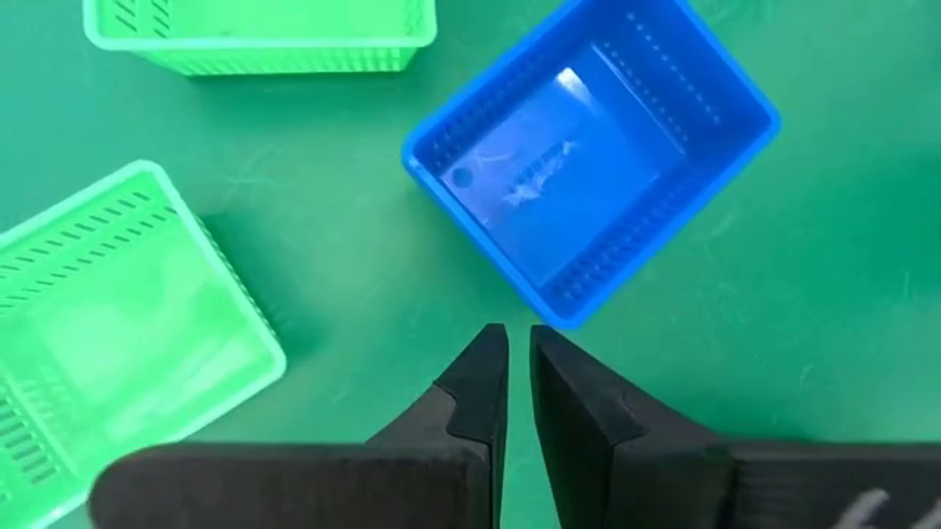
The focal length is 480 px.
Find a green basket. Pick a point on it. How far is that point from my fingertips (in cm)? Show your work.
Where the fingertips would meet: at (518, 352), depth ≈ 11.0 cm
Green basket: at (338, 43), depth ≈ 21.9 cm
Ahead = object depth - fingertip depth = 21.9 - 11.0 = 10.9 cm
Right of the fingertips ≈ -7.3 cm
Down from the fingertips ≈ -12.3 cm
Straight-line distance = √(ahead² + right² + down²) = √(10.9² + (-7.3)² + (-12.3)²) = 18.0 cm
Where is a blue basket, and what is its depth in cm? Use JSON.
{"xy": [574, 156], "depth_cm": 27.5}
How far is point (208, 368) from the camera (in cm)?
25.8
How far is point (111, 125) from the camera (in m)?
0.254
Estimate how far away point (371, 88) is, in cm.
27.1
